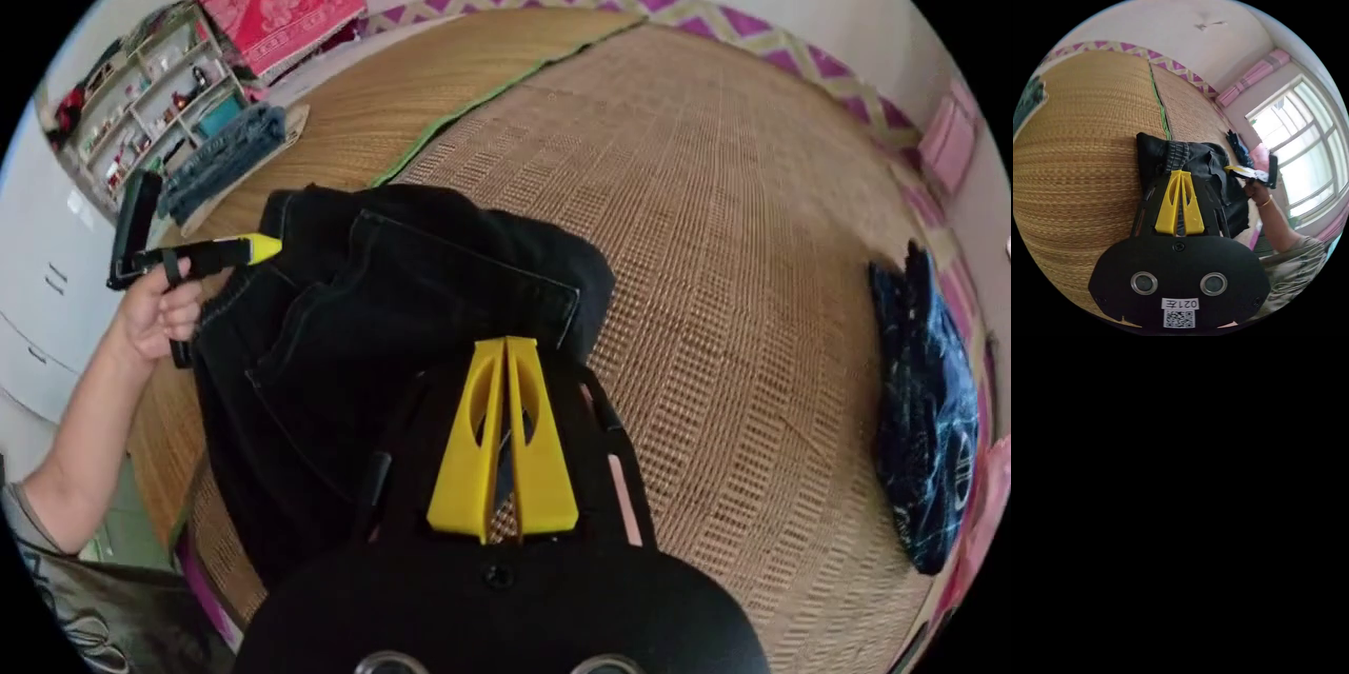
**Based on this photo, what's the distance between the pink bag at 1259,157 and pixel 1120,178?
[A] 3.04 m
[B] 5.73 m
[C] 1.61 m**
[C]

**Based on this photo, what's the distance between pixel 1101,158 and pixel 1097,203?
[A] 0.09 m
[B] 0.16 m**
[A]

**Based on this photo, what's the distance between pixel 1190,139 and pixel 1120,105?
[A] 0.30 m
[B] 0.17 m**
[A]

